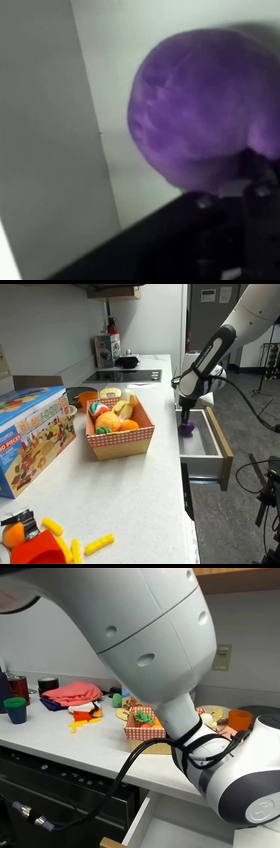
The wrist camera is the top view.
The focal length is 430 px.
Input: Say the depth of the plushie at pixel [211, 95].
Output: About 0.144 m.
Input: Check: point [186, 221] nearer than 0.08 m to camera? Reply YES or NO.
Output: NO.
